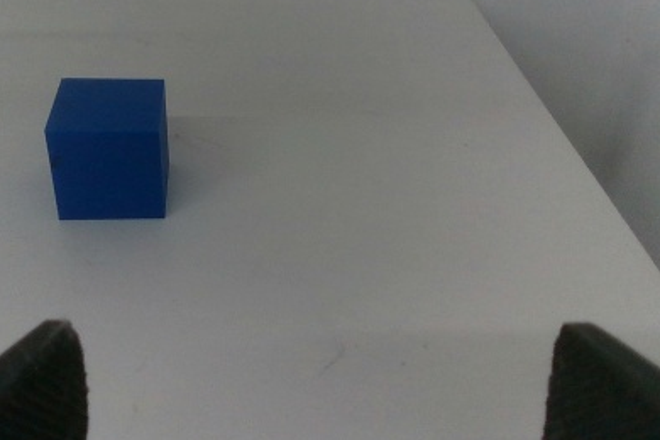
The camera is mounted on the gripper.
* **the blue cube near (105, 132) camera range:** 35 centimetres
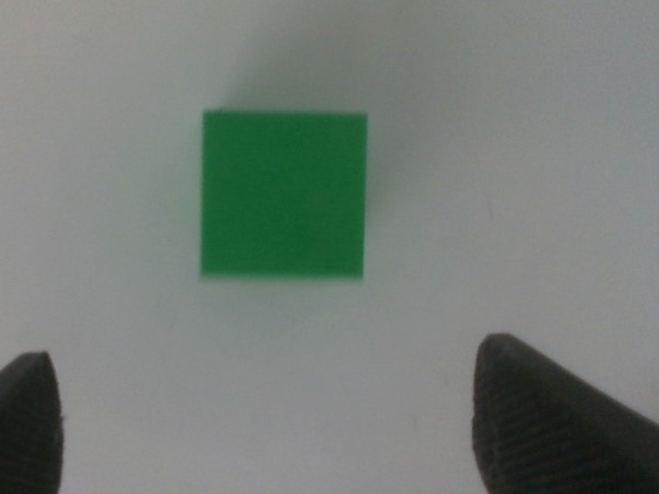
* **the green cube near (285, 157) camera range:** 19 centimetres
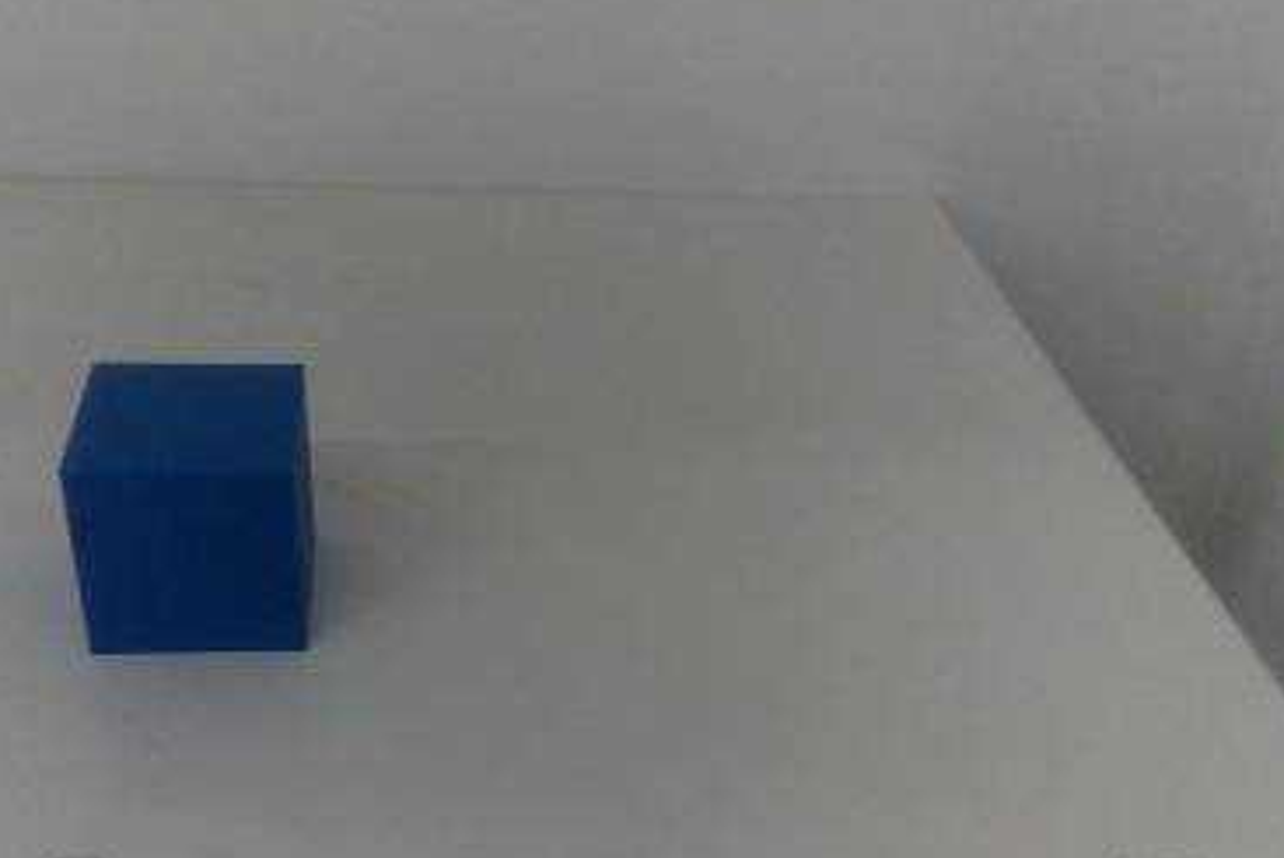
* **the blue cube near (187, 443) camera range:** 36 centimetres
